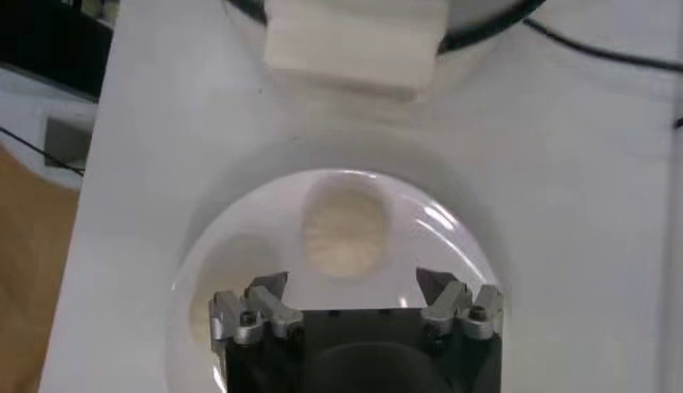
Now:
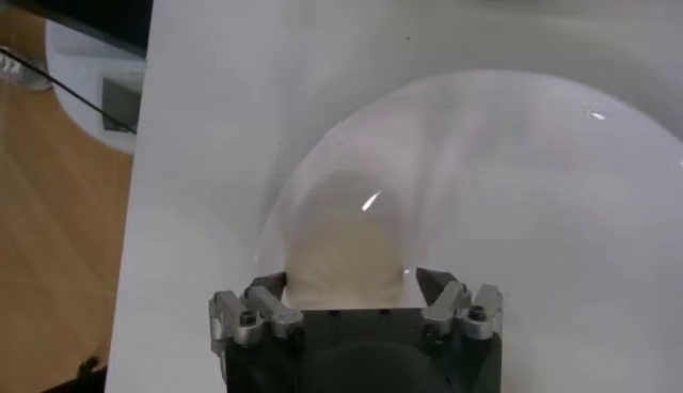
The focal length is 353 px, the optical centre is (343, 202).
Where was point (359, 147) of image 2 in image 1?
[251, 219]
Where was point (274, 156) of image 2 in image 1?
[191, 221]
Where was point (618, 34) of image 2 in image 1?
[435, 142]
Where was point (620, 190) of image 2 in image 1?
[434, 250]
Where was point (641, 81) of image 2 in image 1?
[450, 174]
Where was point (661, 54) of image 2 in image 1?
[461, 157]
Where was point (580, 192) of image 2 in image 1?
[409, 251]
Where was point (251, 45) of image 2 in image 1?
[175, 136]
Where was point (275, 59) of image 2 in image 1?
[194, 148]
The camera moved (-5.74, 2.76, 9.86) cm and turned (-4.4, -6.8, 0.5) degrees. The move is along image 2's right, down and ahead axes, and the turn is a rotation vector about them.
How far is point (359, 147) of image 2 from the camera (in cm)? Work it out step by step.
Same point in image 1: (251, 219)
Lens distortion: small
Corrected for the turn = (251, 219) rotated by (4.4, 6.8, -0.5) degrees = (295, 192)
Parallax in x = 295 - 359 = -64 px
Pixels from centre = 295 - 343 = -48 px
Depth = (focal length · move right - pixels from centre · move ahead) / parallax = (353 · (-5.74) - (-48) · 9.86) / (-64) = (-2026.22 - (-473.28)) / (-64) = -1552.94 / (-64) = 24.3 cm
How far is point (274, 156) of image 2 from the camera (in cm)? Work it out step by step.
Same point in image 1: (191, 221)
Lens distortion: small
Corrected for the turn = (191, 221) rotated by (4.4, 6.8, -0.5) degrees = (239, 195)
Parallax in y = 195 - 156 = 39 px
Pixels from centre = 195 - 202 = -7 px
Depth = (focal length · move down - pixels from centre · move ahead) / parallax = (353 · 2.76 - (-7) · 9.86) / 39 = (974.28 - (-69.02)) / 39 = 1043.3 / 39 = 26.8 cm
